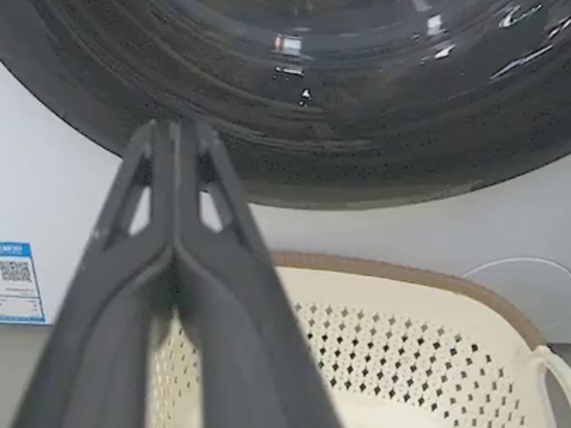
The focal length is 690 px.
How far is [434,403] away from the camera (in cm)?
64.9

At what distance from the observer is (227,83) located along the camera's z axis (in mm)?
449

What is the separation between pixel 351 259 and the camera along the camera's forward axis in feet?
1.939

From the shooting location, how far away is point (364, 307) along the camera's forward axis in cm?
60.8

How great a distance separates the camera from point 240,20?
46.9 centimetres

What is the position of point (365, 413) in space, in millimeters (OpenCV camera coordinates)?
(67, 173, 657)

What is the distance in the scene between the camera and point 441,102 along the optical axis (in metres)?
0.457

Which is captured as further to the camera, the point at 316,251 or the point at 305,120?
the point at 316,251

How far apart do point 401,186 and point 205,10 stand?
0.181m

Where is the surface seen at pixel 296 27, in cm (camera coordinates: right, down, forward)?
(0.8, -13.0, 47.7)

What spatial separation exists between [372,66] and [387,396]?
32.3cm

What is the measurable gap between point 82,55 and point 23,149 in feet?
0.424

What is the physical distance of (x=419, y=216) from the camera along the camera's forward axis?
0.575 metres

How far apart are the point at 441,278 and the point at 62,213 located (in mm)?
308

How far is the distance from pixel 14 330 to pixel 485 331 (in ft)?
1.432

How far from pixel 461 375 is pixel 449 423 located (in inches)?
2.03

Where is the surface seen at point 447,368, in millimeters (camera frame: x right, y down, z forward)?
(132, 126, 626)

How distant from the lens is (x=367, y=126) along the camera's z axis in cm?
46.3

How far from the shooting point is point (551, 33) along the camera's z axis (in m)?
0.435
